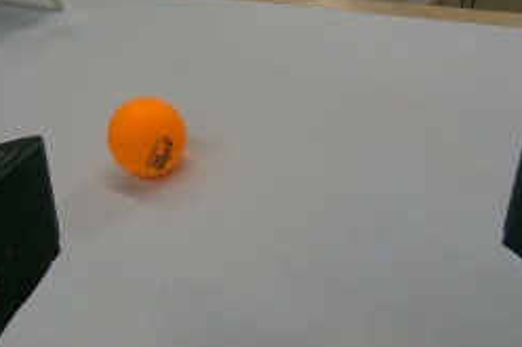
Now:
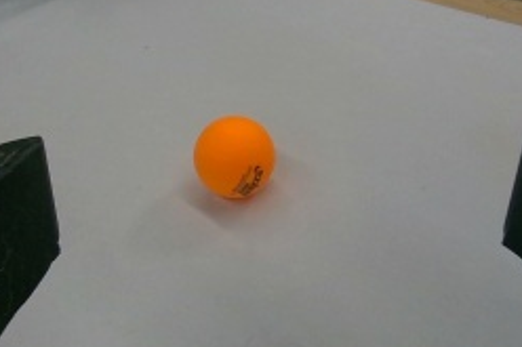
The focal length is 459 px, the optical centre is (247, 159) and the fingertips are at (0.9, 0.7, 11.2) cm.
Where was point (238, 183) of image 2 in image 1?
[149, 156]
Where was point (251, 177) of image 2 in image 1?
[161, 148]
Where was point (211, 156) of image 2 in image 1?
[122, 134]
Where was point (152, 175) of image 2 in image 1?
[73, 170]
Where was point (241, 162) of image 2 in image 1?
[150, 136]
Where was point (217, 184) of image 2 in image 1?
[130, 160]
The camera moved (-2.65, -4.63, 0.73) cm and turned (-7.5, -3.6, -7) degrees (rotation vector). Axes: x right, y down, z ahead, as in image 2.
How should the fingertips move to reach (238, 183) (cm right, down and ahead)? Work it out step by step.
Same point in image 1: (149, 156)
Lens distortion: small
Corrected for the turn = (149, 156) rotated by (7.5, 3.6, 7) degrees = (183, 86)
Parallax in y = 86 - 183 = -97 px
Pixels from centre = 86 - 159 = -73 px
Depth = (focal length * move down - pixels from centre * move ahead) / parallax = (459 * (-4.63) - (-73) * 0.73) / (-97) = (-2125.17 - (-53.29)) / (-97) = -2071.88 / (-97) = 21.4 cm
Right of the camera = (x - centre x) * depth / focal length = (238 - 247) * 21.4 / 459 = -0.4 cm
Down from the camera = (y - centre y) * depth / focal length = (183 - 159) * 21.4 / 459 = 1.1 cm
Offset = (right, down, depth) - fingertips = (-0.4, 1.1, 21.4) - (0.9, 0.7, 11.2) = (-1.3, 0.4, 10.2) cm
Between the fingers? no
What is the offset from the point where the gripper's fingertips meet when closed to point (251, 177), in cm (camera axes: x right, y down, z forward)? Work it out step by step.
Same point in image 1: (161, 148)
Lens distortion: small
Corrected for the turn = (161, 148) rotated by (7.5, 3.6, 7) degrees = (195, 79)
Parallax in y = 79 - 177 = -98 px
Pixels from centre = 79 - 159 = -80 px
Depth = (focal length * move down - pixels from centre * move ahead) / parallax = (459 * (-4.63) - (-80) * 0.73) / (-98) = (-2125.17 - (-58.4)) / (-98) = -2066.77 / (-98) = 21.1 cm
Right of the camera = (x - centre x) * depth / focal length = (251 - 247) * 21.1 / 459 = 0.2 cm
Down from the camera = (y - centre y) * depth / focal length = (177 - 159) * 21.1 / 459 = 0.8 cm
Offset = (right, down, depth) - fingertips = (0.2, 0.8, 21.1) - (0.9, 0.7, 11.2) = (-0.7, 0.1, 9.9) cm
Between the fingers? no
